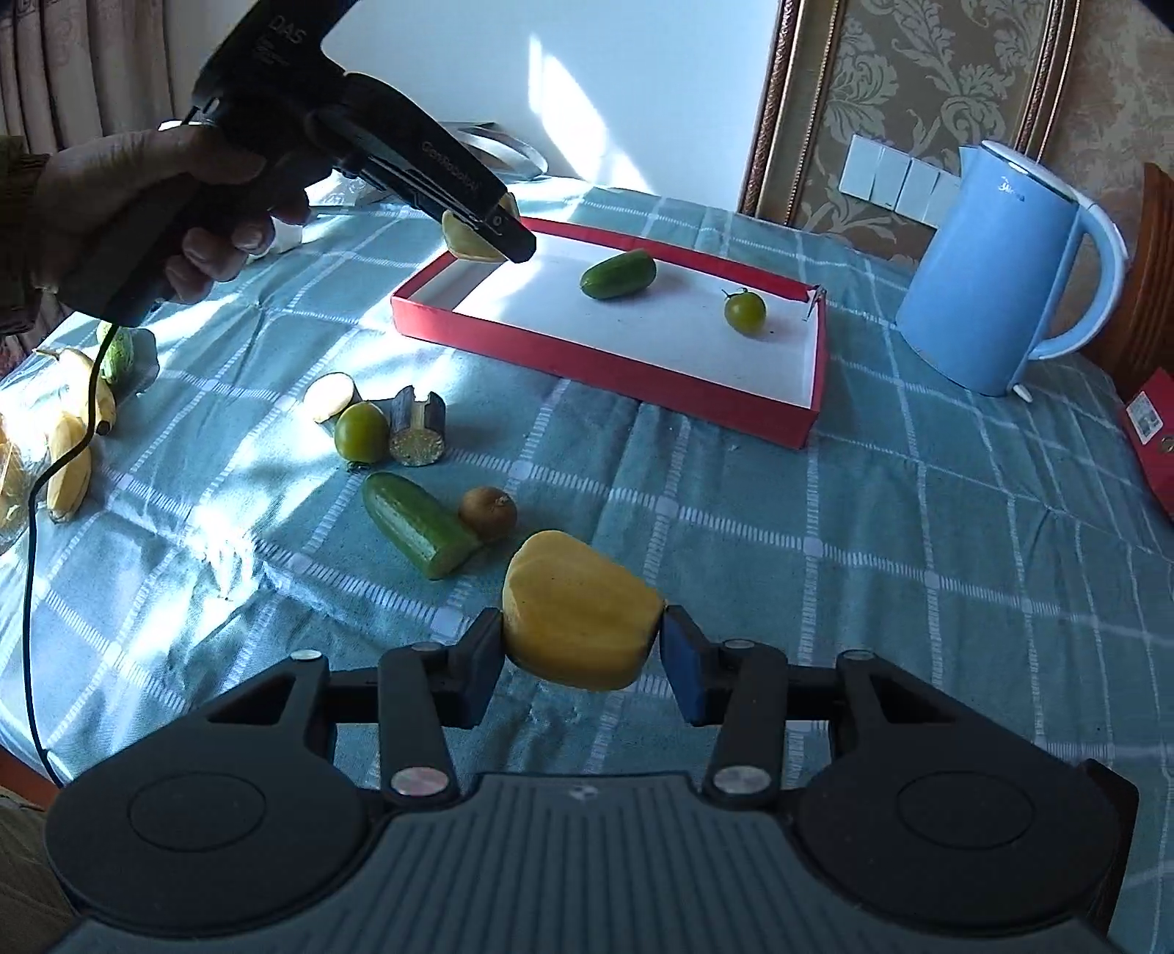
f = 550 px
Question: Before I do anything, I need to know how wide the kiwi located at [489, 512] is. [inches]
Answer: 1.2 inches

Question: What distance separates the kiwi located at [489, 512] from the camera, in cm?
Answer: 27.4 centimetres

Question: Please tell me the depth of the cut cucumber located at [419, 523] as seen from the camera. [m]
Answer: 0.259 metres

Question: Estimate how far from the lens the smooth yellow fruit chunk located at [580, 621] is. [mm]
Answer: 135 millimetres

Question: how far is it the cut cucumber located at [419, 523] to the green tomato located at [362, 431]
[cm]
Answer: 7.9 centimetres

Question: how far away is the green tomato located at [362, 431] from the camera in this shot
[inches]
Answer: 11.7 inches

